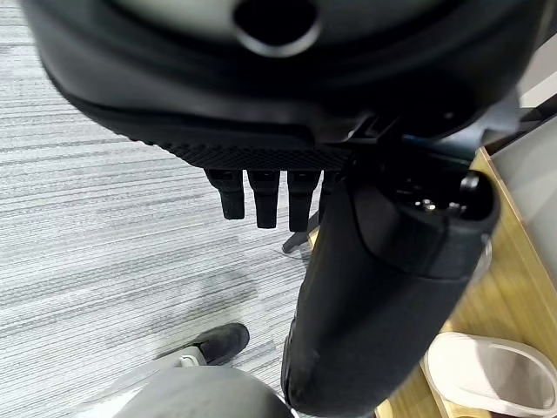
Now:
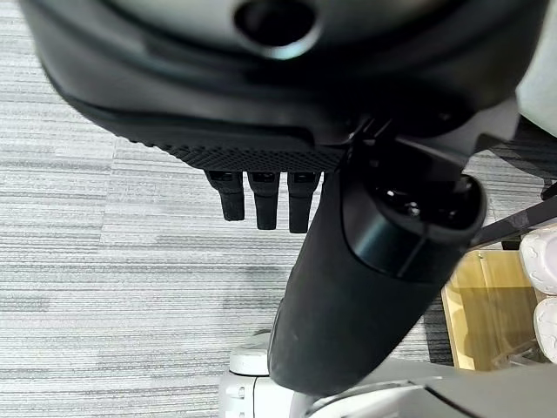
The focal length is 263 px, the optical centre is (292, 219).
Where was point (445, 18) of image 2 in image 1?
on the gripper
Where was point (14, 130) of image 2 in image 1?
out of view
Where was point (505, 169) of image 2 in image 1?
hidden
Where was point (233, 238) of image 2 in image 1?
[96, 270]
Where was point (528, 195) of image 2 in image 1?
hidden
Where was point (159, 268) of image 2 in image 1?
[8, 330]
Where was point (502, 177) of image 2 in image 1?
hidden
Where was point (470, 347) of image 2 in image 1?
hidden
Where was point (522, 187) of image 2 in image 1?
hidden
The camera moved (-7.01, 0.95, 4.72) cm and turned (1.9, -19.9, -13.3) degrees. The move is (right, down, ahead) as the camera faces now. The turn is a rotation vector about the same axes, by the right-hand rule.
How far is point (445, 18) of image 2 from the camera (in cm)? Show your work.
Match in image 1: it moves with the camera, so can't triangulate
Depth ≈ 3.9 cm
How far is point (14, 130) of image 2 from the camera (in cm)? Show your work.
Match in image 1: out of view, so can't triangulate
Depth ≈ 49.6 cm
